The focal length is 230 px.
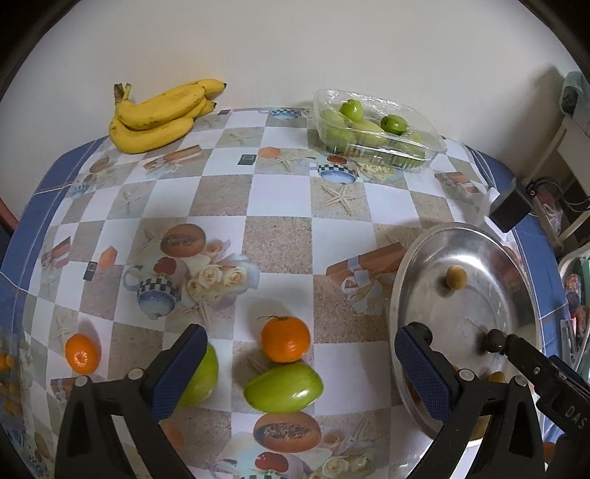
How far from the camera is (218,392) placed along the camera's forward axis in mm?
151

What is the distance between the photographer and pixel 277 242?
21.3 centimetres

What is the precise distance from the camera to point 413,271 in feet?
0.63

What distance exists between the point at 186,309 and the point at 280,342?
94mm

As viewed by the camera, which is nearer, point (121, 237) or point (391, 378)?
point (391, 378)

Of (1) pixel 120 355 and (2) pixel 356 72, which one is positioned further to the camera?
(2) pixel 356 72

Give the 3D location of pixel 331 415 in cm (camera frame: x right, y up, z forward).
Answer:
(2.6, -12.4, 14.9)

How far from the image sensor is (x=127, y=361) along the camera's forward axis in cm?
15.0

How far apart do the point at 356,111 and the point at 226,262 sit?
289 mm

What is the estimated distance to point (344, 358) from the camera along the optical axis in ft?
0.56

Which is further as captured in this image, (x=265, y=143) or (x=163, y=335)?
(x=265, y=143)

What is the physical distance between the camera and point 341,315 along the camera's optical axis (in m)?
0.19

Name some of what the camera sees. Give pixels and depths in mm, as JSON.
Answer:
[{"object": "tabletop", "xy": [280, 206], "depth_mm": 232}, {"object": "green fruit", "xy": [284, 387], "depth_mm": 131}, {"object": "mandarin", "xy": [285, 339], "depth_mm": 146}]

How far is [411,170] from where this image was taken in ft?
0.91

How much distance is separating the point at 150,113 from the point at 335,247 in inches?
13.35

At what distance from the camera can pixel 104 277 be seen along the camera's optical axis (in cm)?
18.2

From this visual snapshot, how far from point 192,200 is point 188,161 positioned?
3.13 inches

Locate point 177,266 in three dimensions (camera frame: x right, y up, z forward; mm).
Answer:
(-117, -7, 195)
